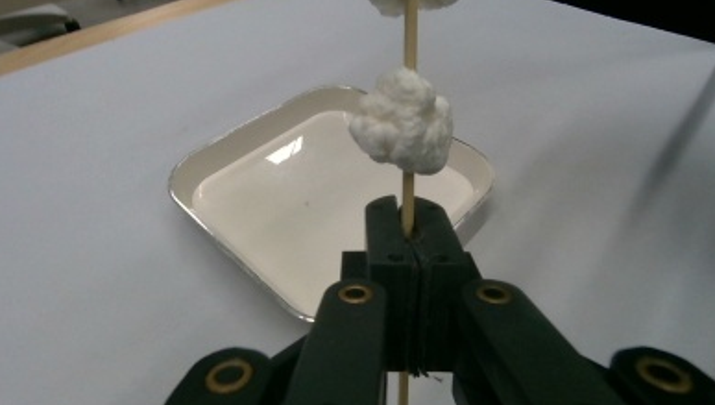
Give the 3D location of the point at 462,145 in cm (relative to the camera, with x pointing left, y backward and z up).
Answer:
(-6.6, -25.1, 3.6)

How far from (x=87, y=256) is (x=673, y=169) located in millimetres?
363

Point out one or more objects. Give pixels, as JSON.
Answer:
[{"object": "thin wooden skewer", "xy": [409, 182]}]

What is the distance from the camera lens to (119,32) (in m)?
0.429

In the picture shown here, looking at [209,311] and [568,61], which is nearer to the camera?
[209,311]

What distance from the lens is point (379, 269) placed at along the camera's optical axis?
0.261 feet

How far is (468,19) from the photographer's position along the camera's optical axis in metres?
0.423

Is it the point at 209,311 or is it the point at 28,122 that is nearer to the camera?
the point at 209,311

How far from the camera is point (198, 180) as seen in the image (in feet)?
0.807

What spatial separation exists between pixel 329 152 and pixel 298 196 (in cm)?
4.4

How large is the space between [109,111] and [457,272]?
1.038 feet

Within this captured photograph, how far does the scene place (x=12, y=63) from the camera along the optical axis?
38.3 cm

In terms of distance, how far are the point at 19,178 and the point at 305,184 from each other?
18.2cm

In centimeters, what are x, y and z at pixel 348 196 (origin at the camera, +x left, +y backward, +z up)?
(0.5, -24.3, 0.3)

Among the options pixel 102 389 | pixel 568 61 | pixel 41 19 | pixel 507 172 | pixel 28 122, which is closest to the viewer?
pixel 102 389

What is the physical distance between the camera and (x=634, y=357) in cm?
5.9

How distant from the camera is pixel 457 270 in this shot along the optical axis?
3.07 inches

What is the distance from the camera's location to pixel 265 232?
0.734 feet
